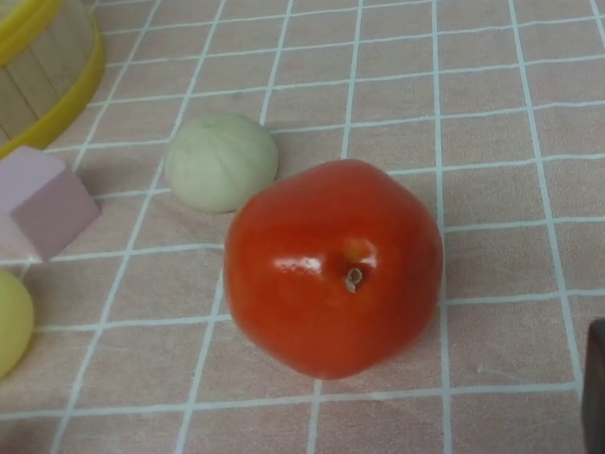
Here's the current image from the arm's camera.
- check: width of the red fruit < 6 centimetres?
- no
